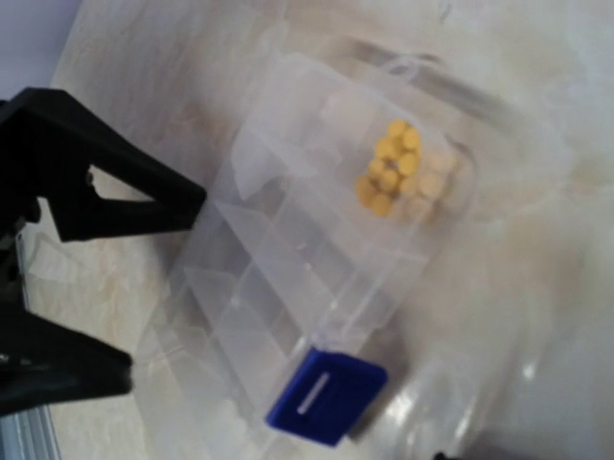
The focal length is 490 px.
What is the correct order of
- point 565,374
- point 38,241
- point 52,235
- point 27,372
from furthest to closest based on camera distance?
point 38,241 > point 52,235 > point 27,372 > point 565,374

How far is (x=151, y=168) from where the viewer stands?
17.5 centimetres

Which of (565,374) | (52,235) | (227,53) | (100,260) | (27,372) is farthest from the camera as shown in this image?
(52,235)

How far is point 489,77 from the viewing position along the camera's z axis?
0.106 metres

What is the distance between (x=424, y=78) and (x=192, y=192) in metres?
0.096

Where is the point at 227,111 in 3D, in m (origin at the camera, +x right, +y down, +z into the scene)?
(-0.030, -0.048, 0.195)

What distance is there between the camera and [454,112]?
112 millimetres

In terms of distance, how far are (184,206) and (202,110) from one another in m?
0.052

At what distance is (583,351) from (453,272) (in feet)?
0.108

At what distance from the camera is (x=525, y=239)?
9.4 centimetres

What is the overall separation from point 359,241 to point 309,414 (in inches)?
1.78

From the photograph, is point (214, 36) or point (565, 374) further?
point (214, 36)

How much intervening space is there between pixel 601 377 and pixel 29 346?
12.9cm

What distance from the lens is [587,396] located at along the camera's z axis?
7.8 centimetres

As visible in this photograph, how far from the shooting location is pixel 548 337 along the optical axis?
0.086 metres

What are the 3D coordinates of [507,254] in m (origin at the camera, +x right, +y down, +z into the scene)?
(0.042, 0.005, 0.096)

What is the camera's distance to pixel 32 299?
0.407m

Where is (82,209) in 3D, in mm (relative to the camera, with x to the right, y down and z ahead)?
(-93, -9, 197)

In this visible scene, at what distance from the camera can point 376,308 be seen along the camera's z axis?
119 mm

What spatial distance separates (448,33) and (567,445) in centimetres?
9.9

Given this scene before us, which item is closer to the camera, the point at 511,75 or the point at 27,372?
the point at 511,75

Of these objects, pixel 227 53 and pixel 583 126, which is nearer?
pixel 583 126

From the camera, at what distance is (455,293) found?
104mm
